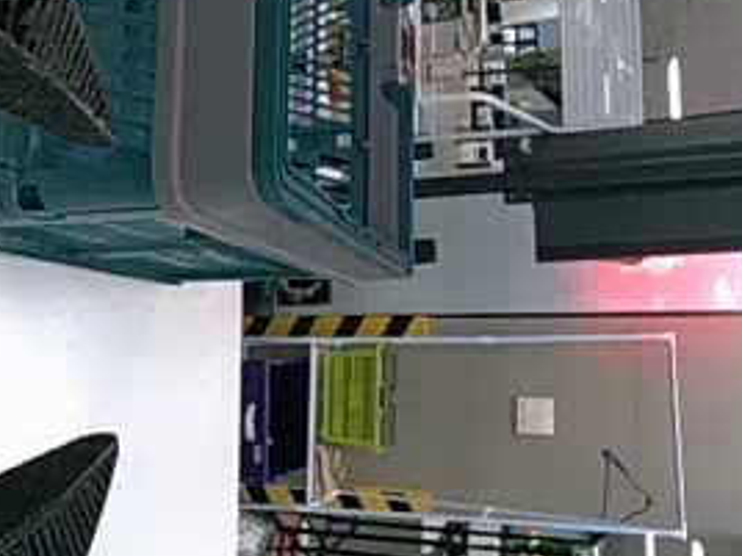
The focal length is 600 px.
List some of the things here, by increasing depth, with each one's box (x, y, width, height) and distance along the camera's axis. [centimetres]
green plastic crate: [318, 346, 78, 108]; 196.4 cm
dark blue plastic bin: [241, 360, 69, 124]; 201.3 cm

